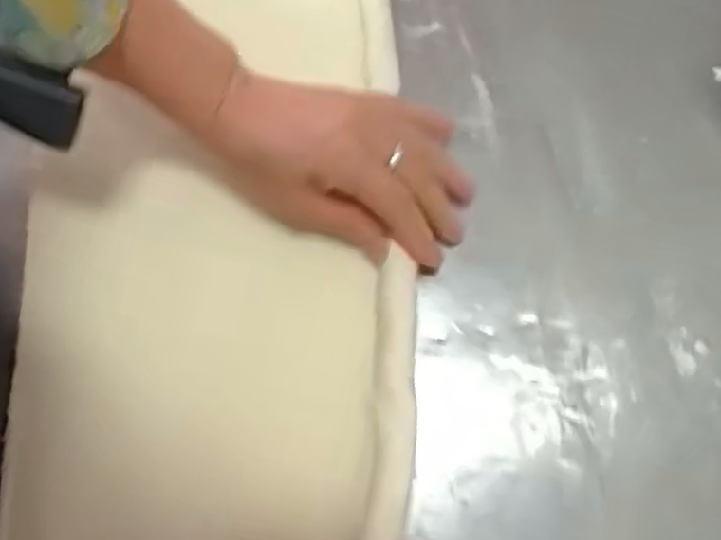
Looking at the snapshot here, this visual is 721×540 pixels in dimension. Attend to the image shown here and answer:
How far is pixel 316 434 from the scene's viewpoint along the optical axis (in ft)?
1.289

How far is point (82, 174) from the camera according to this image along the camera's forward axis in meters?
0.437

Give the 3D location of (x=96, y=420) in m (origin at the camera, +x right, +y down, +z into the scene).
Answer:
(-0.153, 0.088, 0.407)

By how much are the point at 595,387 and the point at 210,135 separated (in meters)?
0.259

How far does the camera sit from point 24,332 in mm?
420

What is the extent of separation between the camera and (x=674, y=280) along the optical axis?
1.457 feet

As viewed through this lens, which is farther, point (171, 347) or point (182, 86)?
point (171, 347)

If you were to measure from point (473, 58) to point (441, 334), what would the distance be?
0.612 ft

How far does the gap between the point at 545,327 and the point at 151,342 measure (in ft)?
0.763

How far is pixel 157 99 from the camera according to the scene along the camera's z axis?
0.384 meters

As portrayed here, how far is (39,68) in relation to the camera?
346 mm

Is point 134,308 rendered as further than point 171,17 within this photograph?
Yes

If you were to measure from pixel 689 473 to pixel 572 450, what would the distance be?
65 millimetres

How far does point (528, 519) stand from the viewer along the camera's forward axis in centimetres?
40.6

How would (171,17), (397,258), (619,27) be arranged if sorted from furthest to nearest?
(619,27)
(397,258)
(171,17)

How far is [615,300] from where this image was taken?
1.435 feet

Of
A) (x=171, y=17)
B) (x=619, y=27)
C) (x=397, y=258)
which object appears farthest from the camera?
(x=619, y=27)

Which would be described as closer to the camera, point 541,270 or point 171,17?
point 171,17

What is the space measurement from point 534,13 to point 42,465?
41.5 cm

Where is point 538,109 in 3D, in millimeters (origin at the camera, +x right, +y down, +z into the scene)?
(111, -99, 471)

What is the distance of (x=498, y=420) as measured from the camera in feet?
1.363

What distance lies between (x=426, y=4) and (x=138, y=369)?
301 mm

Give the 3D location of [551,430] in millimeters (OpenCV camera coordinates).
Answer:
(109, 94, 415)
